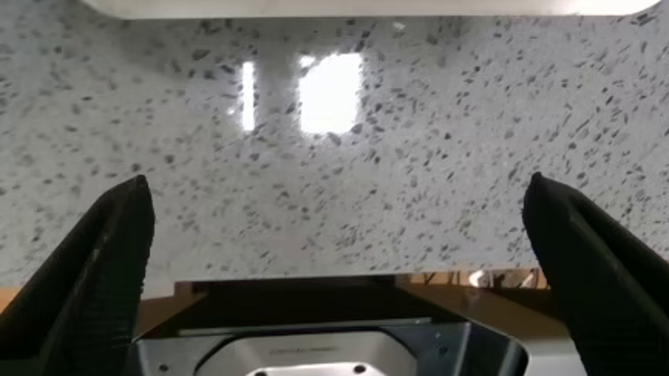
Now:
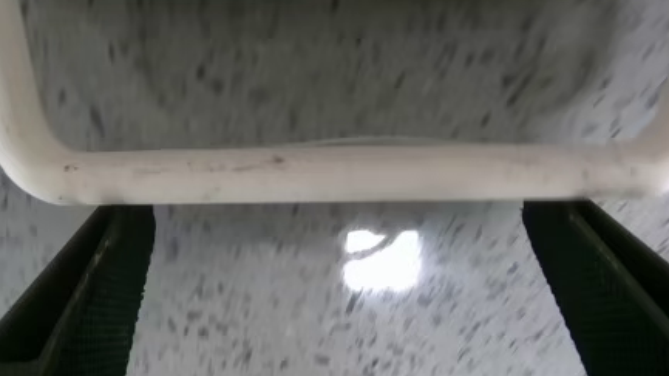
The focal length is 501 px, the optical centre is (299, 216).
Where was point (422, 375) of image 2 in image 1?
[421, 120]
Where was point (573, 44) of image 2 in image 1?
out of view
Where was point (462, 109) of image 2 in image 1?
out of view
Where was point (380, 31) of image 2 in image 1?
out of view
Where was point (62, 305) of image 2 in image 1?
on the gripper
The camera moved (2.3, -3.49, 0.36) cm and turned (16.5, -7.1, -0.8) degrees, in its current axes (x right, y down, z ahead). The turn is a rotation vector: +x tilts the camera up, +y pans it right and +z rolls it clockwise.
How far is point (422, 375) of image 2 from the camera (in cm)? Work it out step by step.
Match in image 1: (421, 120)
Lens distortion: small
With the camera's turn undone = (421, 120) rotated by (-16.5, 7.1, 0.8) degrees = (488, 267)
Parallax in y = 267 - 375 = -108 px
Pixels from centre = 267 - 216 = 51 px
Depth = (focal length * move down - pixels from centre * move ahead) / parallax = (501 * (-3.49) - 51 * 0.36) / (-108) = (-1748.49 - 18.36) / (-108) = -1766.85 / (-108) = 16.4 cm
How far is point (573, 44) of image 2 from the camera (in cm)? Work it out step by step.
Match in image 1: out of view, so can't triangulate
Estimated depth ≈ 12.8 cm
